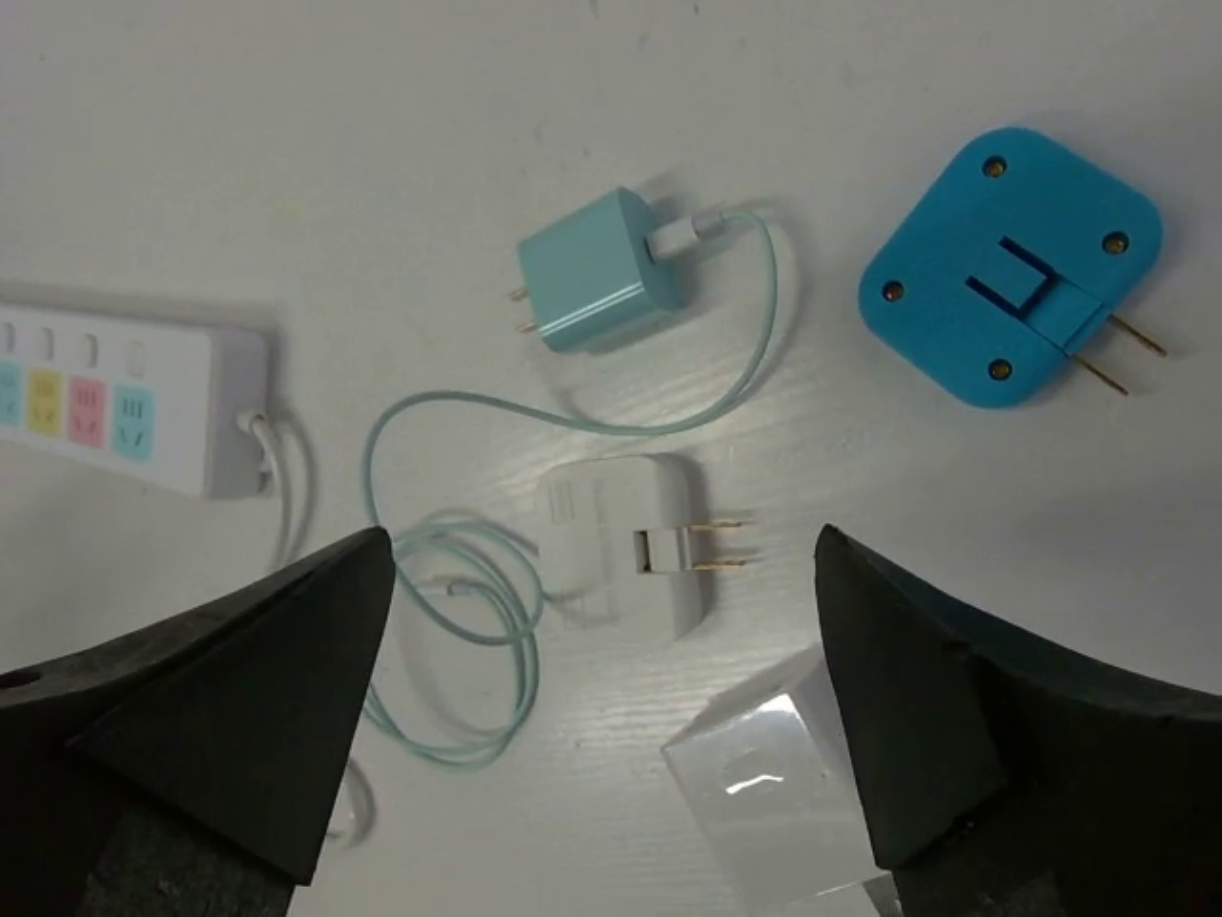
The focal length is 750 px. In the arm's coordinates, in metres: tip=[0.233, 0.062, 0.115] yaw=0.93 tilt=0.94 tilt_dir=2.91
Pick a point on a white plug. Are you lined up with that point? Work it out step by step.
White plug: at (613, 516)
Going straight down, the gripper lands at: (777, 499)
Offset right in the picture ≈ -0.052 m
Offset up in the picture ≈ -0.007 m
Picture right, in the arm's axes = (cos(yaw), sin(yaw)) = (cos(0.93), sin(0.93)) = (0.598, 0.802)
Picture up, in the arm's axes = (-sin(yaw), cos(yaw)) = (-0.802, 0.598)
Move = offset right · picture right + offset up · picture up = -0.052 · (0.598, 0.802) + (-0.007) · (-0.802, 0.598) = (-0.025, -0.046) m
Goal = tip + move = (0.233, 0.062) + (-0.025, -0.046) = (0.208, 0.016) m
Distance to move = √((-0.025)² + (-0.046)²) = 0.052 m
Lined up (within 0.02 m)? 0.052 ≥ 0.02, so no
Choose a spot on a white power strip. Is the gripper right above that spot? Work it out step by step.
White power strip: at (142, 400)
Going straight down, the gripper lands at: (777, 499)
Offset right in the picture ≈ -0.300 m
Offset up in the picture ≈ 0.037 m
Picture right, in the arm's axes = (cos(yaw), sin(yaw)) = (cos(0.93), sin(0.93)) = (0.598, 0.802)
Picture up, in the arm's axes = (-sin(yaw), cos(yaw)) = (-0.802, 0.598)
Move = offset right · picture right + offset up · picture up = -0.300 · (0.598, 0.802) + 0.037 · (-0.802, 0.598) = (-0.209, -0.218) m
Goal = tip + move = (0.233, 0.062) + (-0.209, -0.218) = (0.024, -0.156) m
Distance to move = √((-0.209)² + (-0.218)²) = 0.302 m
Lined up (within 0.02 m)? 0.302 ≥ 0.02, so no
